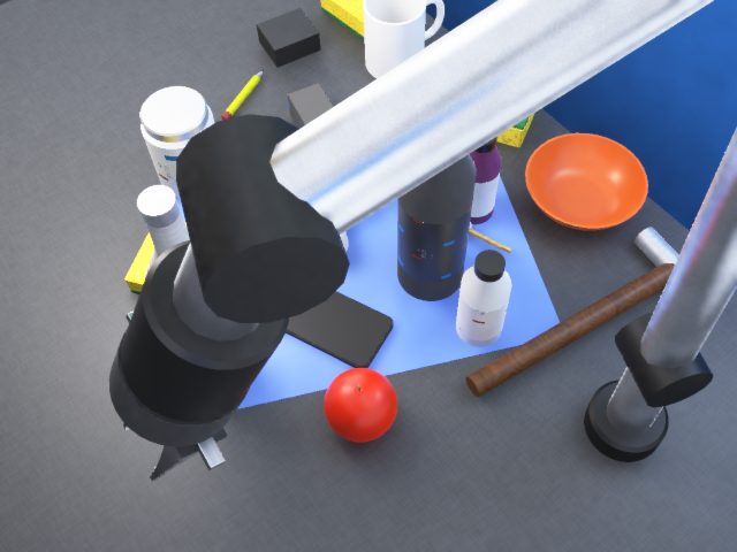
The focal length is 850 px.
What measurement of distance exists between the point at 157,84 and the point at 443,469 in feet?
2.148

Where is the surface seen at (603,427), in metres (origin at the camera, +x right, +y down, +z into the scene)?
(0.233, 0.150, 0.845)

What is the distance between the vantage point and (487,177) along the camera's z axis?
0.947 metres

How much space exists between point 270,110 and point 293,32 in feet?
0.394

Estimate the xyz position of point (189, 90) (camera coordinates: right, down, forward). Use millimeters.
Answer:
(-207, -215, 986)

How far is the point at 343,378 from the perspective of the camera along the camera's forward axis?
849 millimetres

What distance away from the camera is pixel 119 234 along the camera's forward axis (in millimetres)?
1028

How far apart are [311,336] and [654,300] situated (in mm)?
387

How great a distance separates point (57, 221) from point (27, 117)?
186mm

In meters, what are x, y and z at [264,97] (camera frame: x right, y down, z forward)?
(-0.139, -0.240, 1.142)

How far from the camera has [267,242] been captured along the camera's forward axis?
12.47 inches

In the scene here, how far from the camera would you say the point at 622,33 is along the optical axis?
1.059ft

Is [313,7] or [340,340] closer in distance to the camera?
[340,340]

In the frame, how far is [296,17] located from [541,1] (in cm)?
90.6

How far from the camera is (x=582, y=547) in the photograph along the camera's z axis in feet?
2.681

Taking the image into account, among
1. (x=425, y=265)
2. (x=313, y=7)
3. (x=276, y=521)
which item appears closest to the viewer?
(x=276, y=521)

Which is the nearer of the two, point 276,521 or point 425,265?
point 276,521

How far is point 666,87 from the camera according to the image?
1.324 meters

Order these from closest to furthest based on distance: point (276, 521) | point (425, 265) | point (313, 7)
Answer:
point (276, 521) → point (425, 265) → point (313, 7)

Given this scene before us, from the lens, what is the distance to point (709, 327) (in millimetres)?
656

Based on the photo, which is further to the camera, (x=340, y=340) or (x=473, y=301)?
(x=340, y=340)

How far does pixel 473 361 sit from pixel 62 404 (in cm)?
44.3

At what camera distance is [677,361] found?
0.700 metres
